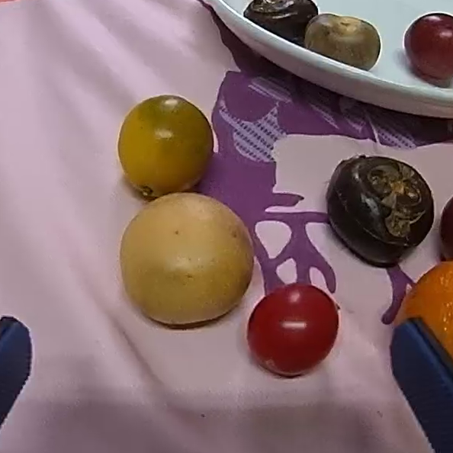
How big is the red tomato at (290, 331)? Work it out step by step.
True size ≈ 3.1 cm
Edges: (270, 373), (314, 286)
Size in pixels = √((314 − 270)² + (373 − 286)²) = 97 px
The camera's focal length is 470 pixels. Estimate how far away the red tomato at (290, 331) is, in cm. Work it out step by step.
Distance = focal length × true size ÷ size in pixels = 470 × 3.1 ÷ 97 = 15.0 cm
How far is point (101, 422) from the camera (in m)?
0.131
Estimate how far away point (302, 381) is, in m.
0.145
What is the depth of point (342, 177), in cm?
17.5
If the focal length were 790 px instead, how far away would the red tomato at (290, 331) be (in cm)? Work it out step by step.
Distance = focal length × true size ÷ size in pixels = 790 × 3.1 ÷ 97 = 25.2 cm
